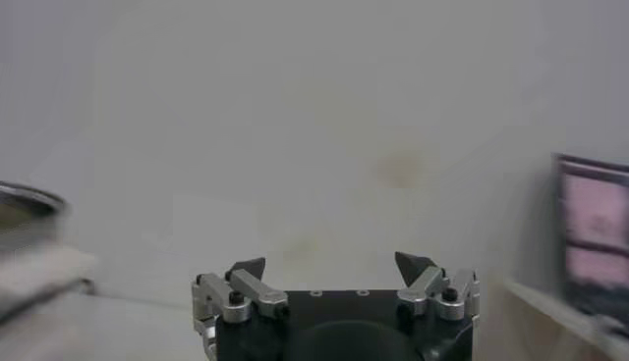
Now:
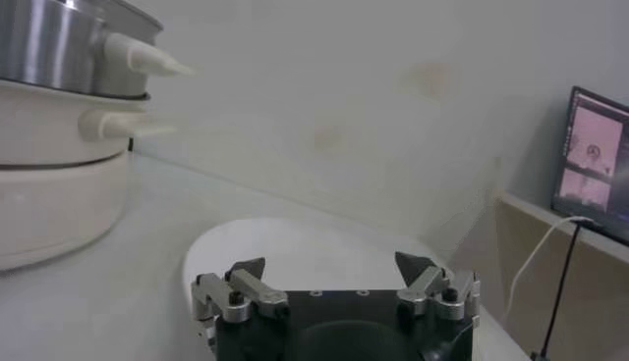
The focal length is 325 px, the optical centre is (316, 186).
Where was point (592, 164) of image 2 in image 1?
[600, 237]
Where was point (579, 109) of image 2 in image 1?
[568, 177]
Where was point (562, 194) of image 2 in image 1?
[574, 279]
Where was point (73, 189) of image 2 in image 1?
out of view
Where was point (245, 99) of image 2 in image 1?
[207, 221]
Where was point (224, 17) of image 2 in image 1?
[178, 144]
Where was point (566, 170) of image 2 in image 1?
[570, 249]
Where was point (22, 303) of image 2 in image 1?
out of view
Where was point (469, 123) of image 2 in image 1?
[451, 208]
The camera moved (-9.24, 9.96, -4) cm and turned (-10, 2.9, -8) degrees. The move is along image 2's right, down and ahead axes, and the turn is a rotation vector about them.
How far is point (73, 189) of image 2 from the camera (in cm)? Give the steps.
Same point in image 1: out of view, so can't triangulate
Estimated depth ≈ 26.2 cm
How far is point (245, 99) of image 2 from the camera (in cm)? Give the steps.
Same point in image 1: (207, 221)
Lens distortion: small
With the camera's turn undone = (207, 221) rotated by (10, -2.9, 8) degrees = (188, 147)
Shift in x = 188 − 245 = -57 px
Pixels from centre = 188 − 316 = -128 px
Depth = (focal length × move right − pixels from centre × move ahead) / shift = (325 × (-9.24) − (-128) × (-4)) / (-57) = (-3003 − 512) / (-57) = -3515 / (-57) = 61.7 cm
